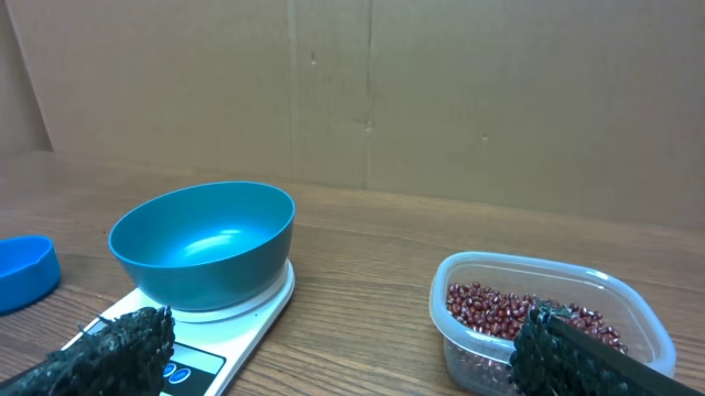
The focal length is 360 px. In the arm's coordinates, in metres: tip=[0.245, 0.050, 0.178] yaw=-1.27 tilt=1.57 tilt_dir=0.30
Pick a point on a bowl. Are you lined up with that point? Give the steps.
Bowl: at (199, 243)
Going straight down, the gripper lands: below the picture
Gap right in the picture ≈ -0.170 m
Gap up in the picture ≈ 0.274 m
Picture right, in the arm's axes = (cos(yaw), sin(yaw)) = (cos(-1.27), sin(-1.27)) = (0.296, -0.955)
Picture up, in the arm's axes = (-sin(yaw), cos(yaw)) = (0.955, 0.296)
Move = gap right * picture right + gap up * picture up = -0.170 * (0.296, -0.955) + 0.274 * (0.955, 0.296) = (0.211, 0.243) m
Goal = tip + move = (0.245, 0.050) + (0.211, 0.243) = (0.456, 0.293) m
Distance to move = sqrt(0.211^2 + 0.243^2) = 0.322 m
Lined up (within 0.02 m)? 0.322 >= 0.02, so no
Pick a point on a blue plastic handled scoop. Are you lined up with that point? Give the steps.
Blue plastic handled scoop: at (30, 274)
Going straight down, the gripper lands: below the picture
Gap right in the picture ≈ -0.332 m
Gap up in the picture ≈ 0.228 m
Picture right, in the arm's axes = (cos(yaw), sin(yaw)) = (cos(-1.27), sin(-1.27)) = (0.296, -0.955)
Picture up, in the arm's axes = (-sin(yaw), cos(yaw)) = (0.955, 0.296)
Move = gap right * picture right + gap up * picture up = -0.332 * (0.296, -0.955) + 0.228 * (0.955, 0.296) = (0.119, 0.385) m
Goal = tip + move = (0.245, 0.050) + (0.119, 0.385) = (0.364, 0.435) m
Distance to move = sqrt(0.119^2 + 0.385^2) = 0.403 m
Lined up (within 0.02 m)? 0.403 >= 0.02, so no
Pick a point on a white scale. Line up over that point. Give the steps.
White scale: at (218, 334)
Going straight down, the gripper lands: below the picture
Gap right in the picture ≈ -0.114 m
Gap up in the picture ≈ 0.161 m
Picture right, in the arm's axes = (cos(yaw), sin(yaw)) = (cos(-1.27), sin(-1.27)) = (0.296, -0.955)
Picture up, in the arm's axes = (-sin(yaw), cos(yaw)) = (0.955, 0.296)
Move = gap right * picture right + gap up * picture up = -0.114 * (0.296, -0.955) + 0.161 * (0.955, 0.296) = (0.120, 0.157) m
Goal = tip + move = (0.245, 0.050) + (0.120, 0.157) = (0.365, 0.207) m
Distance to move = sqrt(0.120^2 + 0.157^2) = 0.198 m
Lined up before moving (within 0.02 m)? 0.198 >= 0.02, so no
